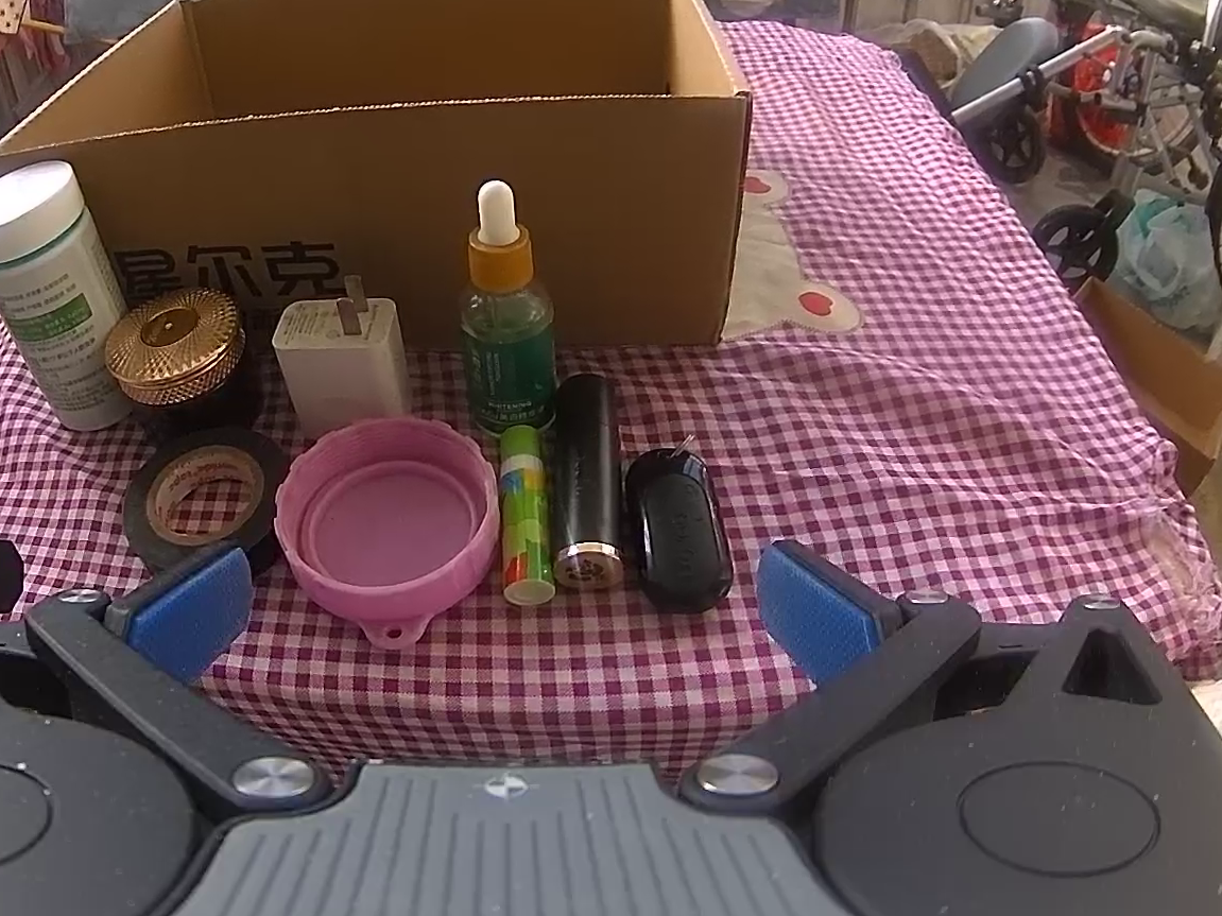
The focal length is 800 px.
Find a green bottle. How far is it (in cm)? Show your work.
Pixel: (503, 312)
Opposite edges: (462, 309), (551, 305)
Size in pixels = √((551 − 462)² + (309 − 305)²) = 89 px
True size ≈ 2.9 cm
Depth = focal length × true size / size in pixels = 800 × 2.9 / 89 = 26.1 cm
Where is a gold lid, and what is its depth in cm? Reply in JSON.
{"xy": [173, 346], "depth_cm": 27.2}
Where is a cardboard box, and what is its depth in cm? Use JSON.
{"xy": [261, 144], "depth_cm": 26.3}
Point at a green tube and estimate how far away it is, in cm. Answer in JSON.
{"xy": [527, 562], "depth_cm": 23.0}
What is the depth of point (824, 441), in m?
0.27
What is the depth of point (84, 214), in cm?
26.7
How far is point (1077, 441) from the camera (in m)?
0.26
